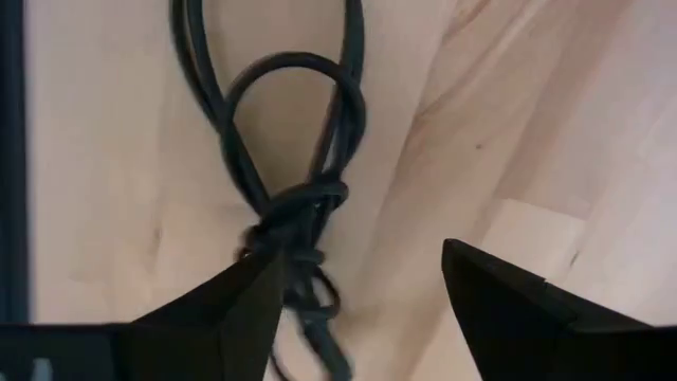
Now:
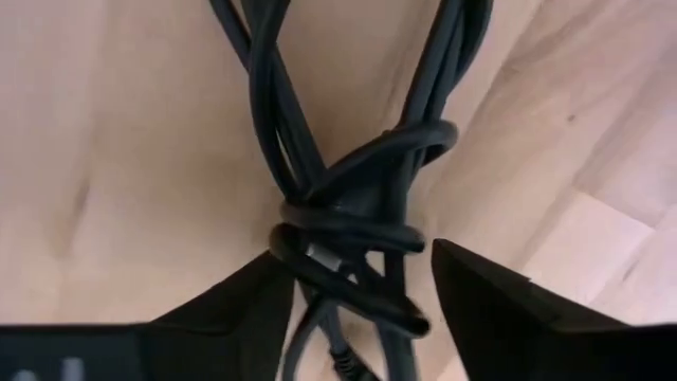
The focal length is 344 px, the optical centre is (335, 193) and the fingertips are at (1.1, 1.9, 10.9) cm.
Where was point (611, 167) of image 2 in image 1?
[527, 177]
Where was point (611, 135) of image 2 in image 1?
[519, 155]
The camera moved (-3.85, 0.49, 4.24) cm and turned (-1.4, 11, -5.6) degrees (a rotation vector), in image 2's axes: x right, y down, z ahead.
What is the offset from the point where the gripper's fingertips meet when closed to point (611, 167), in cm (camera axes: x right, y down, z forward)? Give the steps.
Same point in image 1: (527, 177)
Lens distortion: small
Corrected for the turn = (527, 177) rotated by (1.4, -11, 5.6) degrees = (449, 184)
Parallax in x = 449 − 611 = -162 px
Pixels from centre = 449 − 335 = 114 px
Depth = (focal length × move right − pixels from centre × move ahead) ÷ parallax = (344 × (-3.85) − 114 × 4.24) ÷ (-162) = (-1324.4 − 483.36) ÷ (-162) = -1807.76 ÷ (-162) = 11.2 cm
Right of the camera ≈ 9.2 cm
Down from the camera ≈ -0.8 cm
From the fingertips = (right, down, depth) − fingertips = (9.2, -0.8, 11.2) − (1.1, 1.9, 10.9) = (8.1, -2.7, 0.3) cm
Between the fingers? no
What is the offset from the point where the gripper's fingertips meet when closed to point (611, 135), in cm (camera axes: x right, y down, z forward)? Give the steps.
Same point in image 1: (519, 155)
Lens distortion: small
Corrected for the turn = (519, 155) rotated by (1.4, -11, 5.6) degrees = (444, 163)
Parallax in x = 444 − 611 = -167 px
Pixels from centre = 444 − 335 = 109 px
Depth = (focal length × move right − pixels from centre × move ahead) ÷ parallax = (344 × (-3.85) − 109 × 4.24) ÷ (-167) = (-1324.4 − 462.16) ÷ (-167) = -1786.56 ÷ (-167) = 10.7 cm
Right of the camera = (x − centre x) × depth ÷ focal length = (611 − 335) × 10.7 ÷ 344 = 8.6 cm
Down from the camera = (y − centre y) × depth ÷ focal length = (135 − 193) × 10.7 ÷ 344 = -1.8 cm
From the fingertips = (right, down, depth) − fingertips = (8.6, -1.8, 10.7) − (1.1, 1.9, 10.9) = (7.5, -3.7, -0.2) cm
Between the fingers? no
